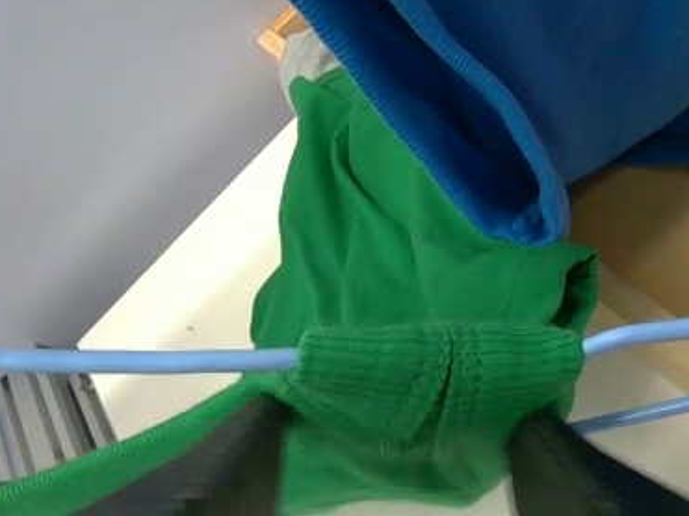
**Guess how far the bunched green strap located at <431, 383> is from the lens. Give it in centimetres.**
About 12.4 centimetres

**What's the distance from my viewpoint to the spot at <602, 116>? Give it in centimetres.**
About 28.8 centimetres

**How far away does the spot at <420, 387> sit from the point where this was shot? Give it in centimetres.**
About 12.5 centimetres

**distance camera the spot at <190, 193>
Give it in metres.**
About 0.711 metres

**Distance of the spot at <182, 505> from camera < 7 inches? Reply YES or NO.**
YES

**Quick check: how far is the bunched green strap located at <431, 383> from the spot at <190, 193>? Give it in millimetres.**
About 614 millimetres

